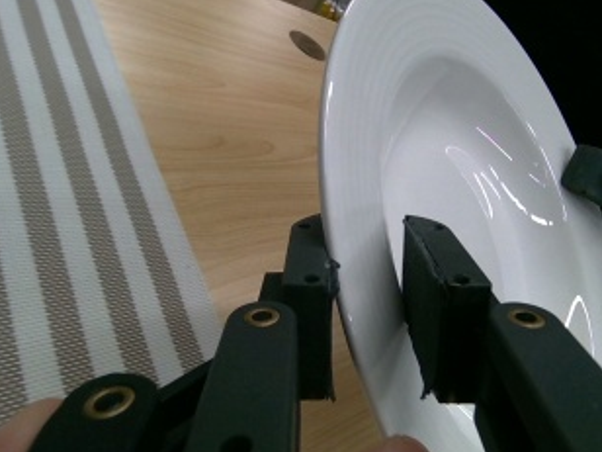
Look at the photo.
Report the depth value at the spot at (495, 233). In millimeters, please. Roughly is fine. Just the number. 192
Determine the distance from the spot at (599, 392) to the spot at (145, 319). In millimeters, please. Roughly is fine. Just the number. 182
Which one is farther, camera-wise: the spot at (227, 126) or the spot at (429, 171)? spot at (227, 126)
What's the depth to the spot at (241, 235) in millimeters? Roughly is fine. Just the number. 258
